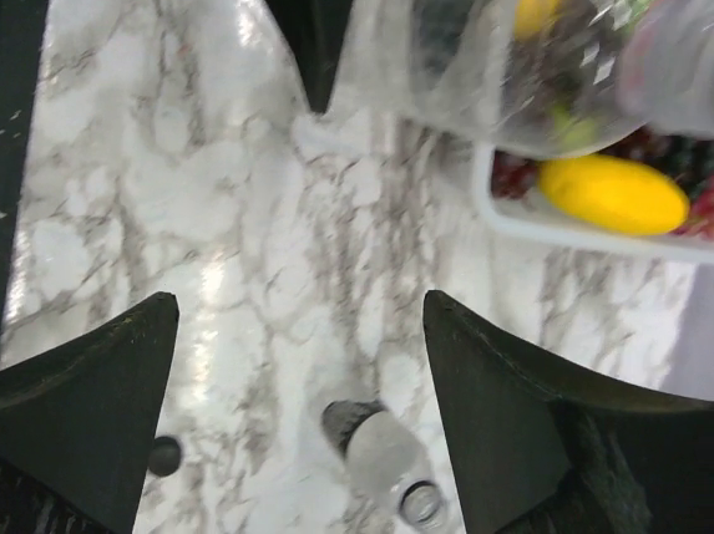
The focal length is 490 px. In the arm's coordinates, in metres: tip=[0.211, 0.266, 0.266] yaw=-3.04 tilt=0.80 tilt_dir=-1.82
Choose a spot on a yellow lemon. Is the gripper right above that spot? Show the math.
Yellow lemon: pixel (612, 193)
Where the gripper would land: (203, 224)
Offset right in the image ~ 0.297 m
Offset up in the image ~ 0.023 m
Image right, in the arm's axes = (cos(yaw), sin(yaw)) = (cos(-3.04), sin(-3.04)) = (-0.995, -0.101)
Image up, in the arm's axes = (-sin(yaw), cos(yaw)) = (0.101, -0.995)
Move = offset right * image right + offset up * image up = 0.297 * (-0.995, -0.101) + 0.023 * (0.101, -0.995) = (-0.293, -0.053) m
Goal = tip + move = (0.211, 0.266) + (-0.293, -0.053) = (-0.082, 0.213) m
Length of the move = sqrt((-0.293)**2 + (-0.053)**2) = 0.298 m
Lined up (within 0.02 m)? 0.298 >= 0.02, so no
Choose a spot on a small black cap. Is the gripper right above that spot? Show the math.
Small black cap: pixel (163, 454)
Where the gripper would land: (203, 224)
Offset right in the image ~ -0.040 m
Offset up in the image ~ -0.182 m
Image right, in the arm's axes = (cos(yaw), sin(yaw)) = (cos(-3.04), sin(-3.04)) = (-0.995, -0.101)
Image up, in the arm's axes = (-sin(yaw), cos(yaw)) = (0.101, -0.995)
Move = offset right * image right + offset up * image up = -0.040 * (-0.995, -0.101) + (-0.182) * (0.101, -0.995) = (0.021, 0.185) m
Goal = tip + move = (0.211, 0.266) + (0.021, 0.185) = (0.232, 0.451) m
Length of the move = sqrt(0.021**2 + 0.185**2) = 0.186 m
Lined up (within 0.02 m)? 0.186 >= 0.02, so no
